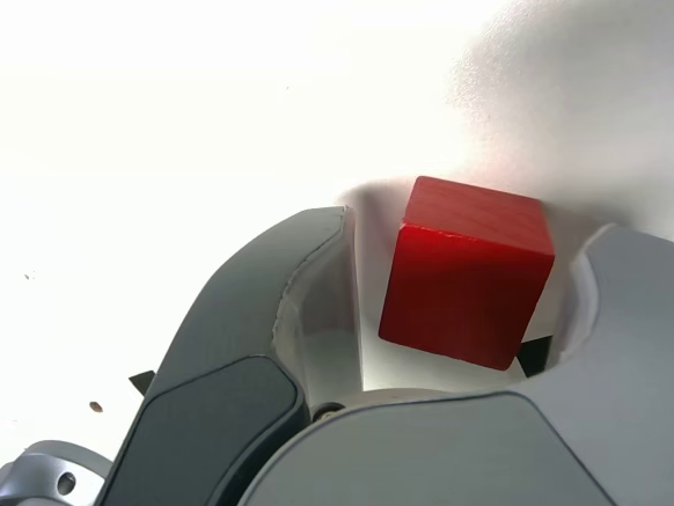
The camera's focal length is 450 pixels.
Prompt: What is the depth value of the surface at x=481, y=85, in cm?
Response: 13.2 cm.

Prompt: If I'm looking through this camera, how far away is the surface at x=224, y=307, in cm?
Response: 8.6 cm.

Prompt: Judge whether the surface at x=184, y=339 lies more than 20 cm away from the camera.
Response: No.

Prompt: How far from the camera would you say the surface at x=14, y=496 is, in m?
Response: 0.288 m.

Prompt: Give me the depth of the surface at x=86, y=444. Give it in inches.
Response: 11.3 in.

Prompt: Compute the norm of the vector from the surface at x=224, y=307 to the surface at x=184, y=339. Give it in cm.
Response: 0.9 cm.

